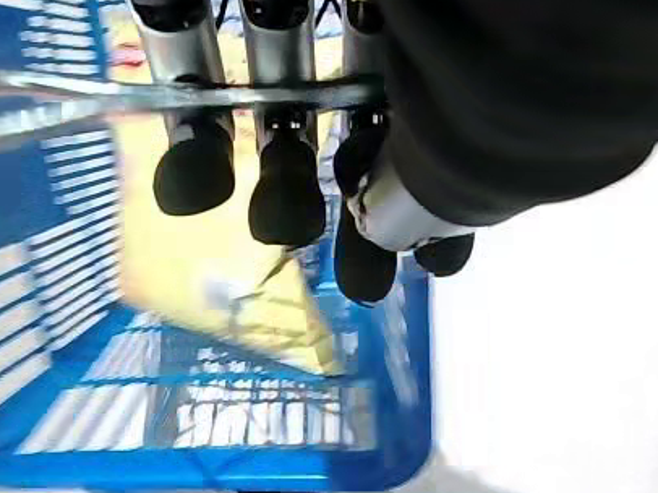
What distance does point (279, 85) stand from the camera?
127 mm

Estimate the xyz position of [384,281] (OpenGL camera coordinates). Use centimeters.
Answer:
(1.5, -0.9, -13.5)

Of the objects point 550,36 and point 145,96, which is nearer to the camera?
point 550,36

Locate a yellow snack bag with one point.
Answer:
(232, 289)

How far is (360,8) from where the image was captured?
11.4cm

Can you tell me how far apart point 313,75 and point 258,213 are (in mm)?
39

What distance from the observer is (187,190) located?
121mm

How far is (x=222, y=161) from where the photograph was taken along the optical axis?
0.127 metres

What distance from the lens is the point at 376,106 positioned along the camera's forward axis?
130 millimetres

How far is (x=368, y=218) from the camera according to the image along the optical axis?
112 millimetres

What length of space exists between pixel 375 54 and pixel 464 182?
60 millimetres

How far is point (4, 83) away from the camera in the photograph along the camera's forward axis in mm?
130

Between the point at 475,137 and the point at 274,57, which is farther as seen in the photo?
the point at 274,57

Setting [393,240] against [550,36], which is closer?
[550,36]

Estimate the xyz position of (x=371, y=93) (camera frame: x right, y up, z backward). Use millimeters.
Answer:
(10, 38, -127)

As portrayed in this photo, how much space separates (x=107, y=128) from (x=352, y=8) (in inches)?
11.93

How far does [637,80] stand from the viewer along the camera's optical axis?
5.4 centimetres

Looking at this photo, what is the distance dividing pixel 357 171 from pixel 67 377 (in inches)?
10.46
